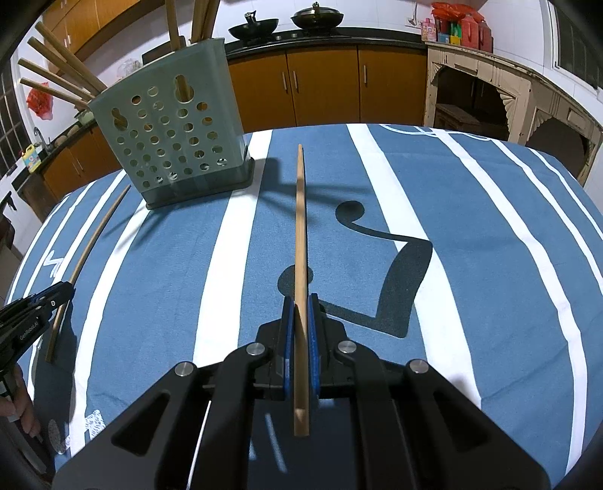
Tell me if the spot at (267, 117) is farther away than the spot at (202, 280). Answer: Yes
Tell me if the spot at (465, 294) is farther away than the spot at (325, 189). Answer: No
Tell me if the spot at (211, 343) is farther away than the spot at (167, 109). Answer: No
